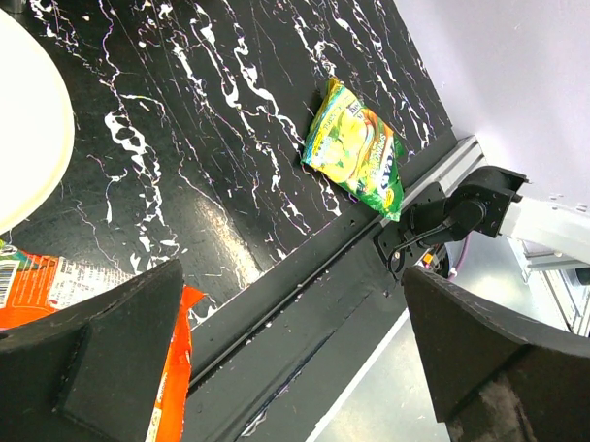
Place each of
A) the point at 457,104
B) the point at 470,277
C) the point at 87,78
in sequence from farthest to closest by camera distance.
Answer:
the point at 457,104 → the point at 470,277 → the point at 87,78

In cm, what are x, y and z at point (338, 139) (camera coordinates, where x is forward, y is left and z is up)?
(46.5, -5.3, 10.1)

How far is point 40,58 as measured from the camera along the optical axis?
295mm

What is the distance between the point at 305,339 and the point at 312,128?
25.1 centimetres

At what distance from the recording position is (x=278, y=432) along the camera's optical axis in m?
0.362

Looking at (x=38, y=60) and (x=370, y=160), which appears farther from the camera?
(x=370, y=160)

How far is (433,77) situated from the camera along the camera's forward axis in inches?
28.50

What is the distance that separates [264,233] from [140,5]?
259mm

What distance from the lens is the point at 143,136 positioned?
0.347 meters

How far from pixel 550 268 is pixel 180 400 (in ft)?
2.575

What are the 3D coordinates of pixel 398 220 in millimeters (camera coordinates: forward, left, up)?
(527, -144, 1)

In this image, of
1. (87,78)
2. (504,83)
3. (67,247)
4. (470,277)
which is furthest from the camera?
(504,83)

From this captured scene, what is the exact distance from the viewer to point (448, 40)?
0.681 m

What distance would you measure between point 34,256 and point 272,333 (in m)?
0.219

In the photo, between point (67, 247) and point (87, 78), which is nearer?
point (67, 247)

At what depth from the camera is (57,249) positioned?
0.948ft

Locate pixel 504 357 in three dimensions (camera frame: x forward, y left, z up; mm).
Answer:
(79, -44, -29)

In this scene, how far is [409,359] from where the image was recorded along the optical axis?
498 mm

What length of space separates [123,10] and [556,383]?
430 mm

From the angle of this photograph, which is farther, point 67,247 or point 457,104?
point 457,104

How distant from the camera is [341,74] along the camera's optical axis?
0.539 metres

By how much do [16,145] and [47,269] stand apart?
100 mm

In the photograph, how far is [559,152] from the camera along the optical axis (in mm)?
681
